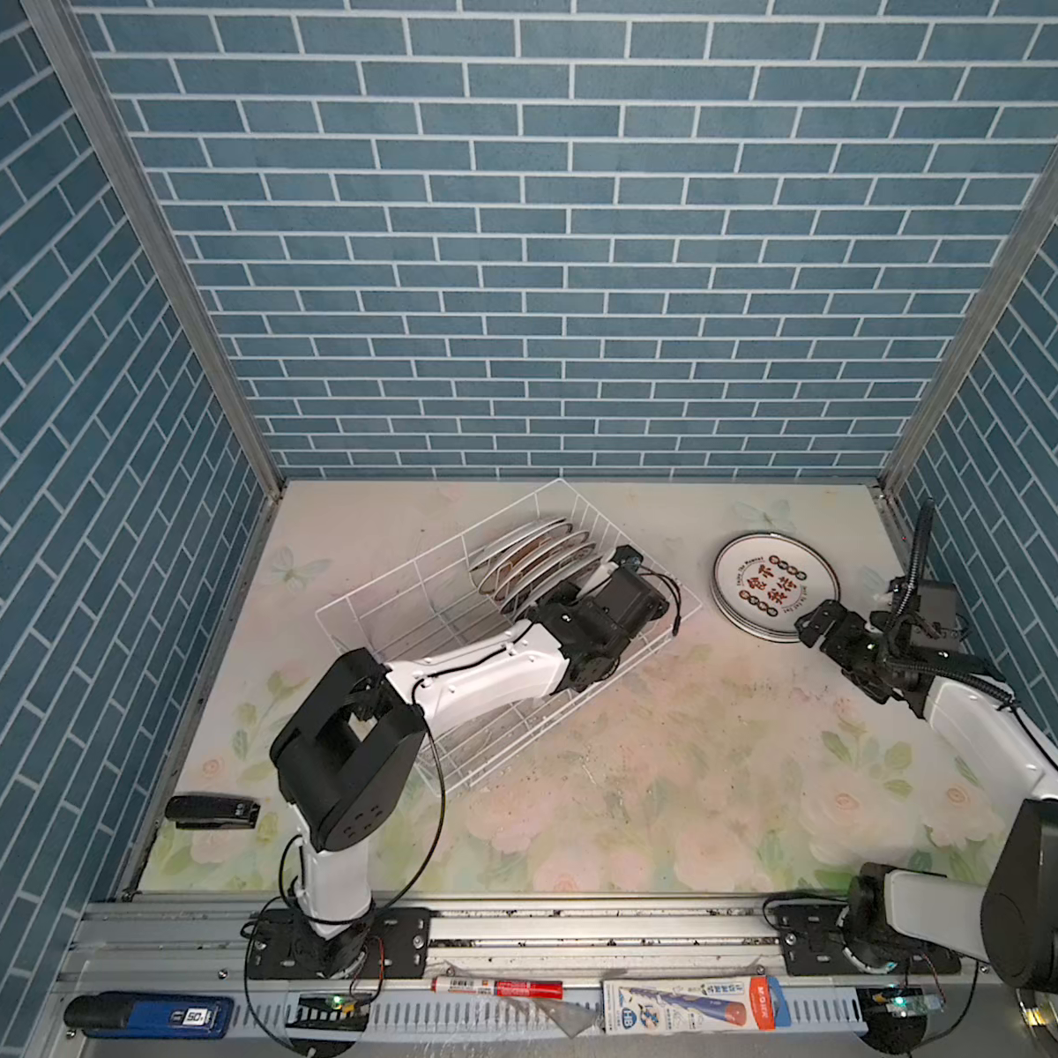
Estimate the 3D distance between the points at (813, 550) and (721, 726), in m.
0.35
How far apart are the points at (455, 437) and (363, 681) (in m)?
0.76
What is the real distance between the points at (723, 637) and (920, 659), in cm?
39.5
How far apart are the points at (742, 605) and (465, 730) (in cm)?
46.6
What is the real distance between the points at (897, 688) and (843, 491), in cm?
66.2
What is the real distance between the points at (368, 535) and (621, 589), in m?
0.62
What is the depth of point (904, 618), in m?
0.69
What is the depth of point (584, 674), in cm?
64.5
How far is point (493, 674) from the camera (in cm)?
56.3
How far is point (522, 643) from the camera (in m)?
0.60
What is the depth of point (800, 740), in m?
0.92
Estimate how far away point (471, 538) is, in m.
1.01
